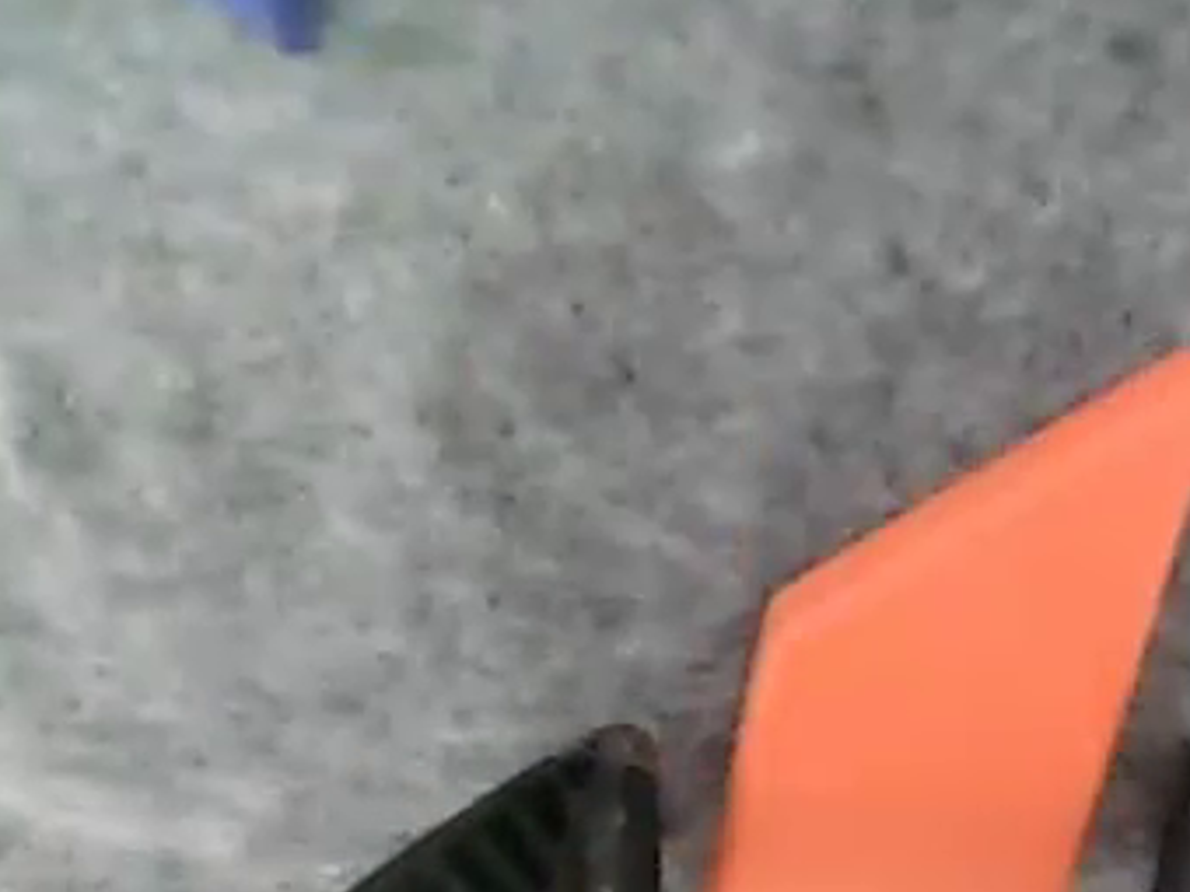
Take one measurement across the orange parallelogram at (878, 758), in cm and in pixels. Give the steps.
Real size ≈ 2.7 cm
Edge pixels: (744, 716), (1088, 825)
Size in the image = sqrt((1088 - 744)^2 + (825 - 716)^2) = 361 px
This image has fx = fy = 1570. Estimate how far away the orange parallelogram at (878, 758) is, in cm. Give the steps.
Depth = focal length * real size / size in the image = 1570 * 2.7 / 361 = 11.7 cm
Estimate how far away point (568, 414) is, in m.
0.112
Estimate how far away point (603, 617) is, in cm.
11.7
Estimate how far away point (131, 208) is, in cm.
10.8
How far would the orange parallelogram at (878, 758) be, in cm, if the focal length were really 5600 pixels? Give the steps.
Depth = focal length * real size / size in the image = 5600 * 2.7 / 361 = 41.9 cm
